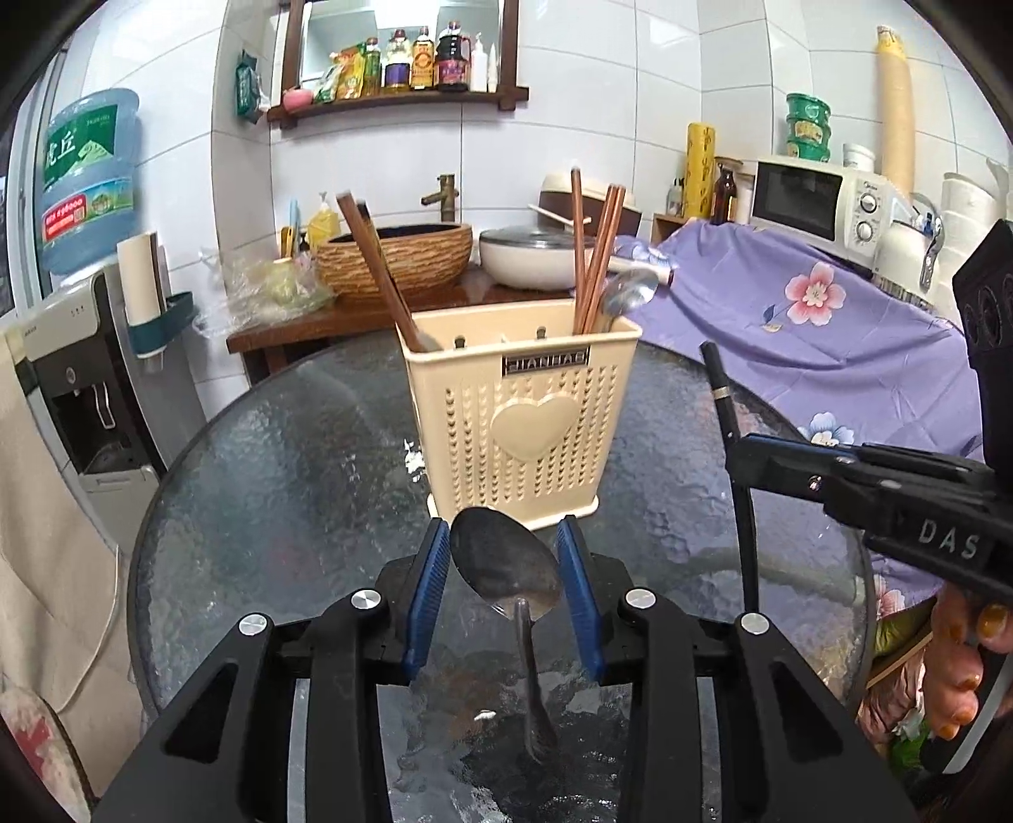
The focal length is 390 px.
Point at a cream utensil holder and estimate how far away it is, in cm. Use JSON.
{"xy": [529, 421], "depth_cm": 23.3}
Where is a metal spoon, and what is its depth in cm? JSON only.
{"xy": [627, 295], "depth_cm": 24.7}
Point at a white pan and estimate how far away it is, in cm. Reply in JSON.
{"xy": [539, 257], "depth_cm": 77.8}
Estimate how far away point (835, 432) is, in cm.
53.9
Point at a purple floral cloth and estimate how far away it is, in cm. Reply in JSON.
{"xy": [817, 330], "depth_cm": 62.2}
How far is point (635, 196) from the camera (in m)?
1.149
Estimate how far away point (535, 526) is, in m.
0.294
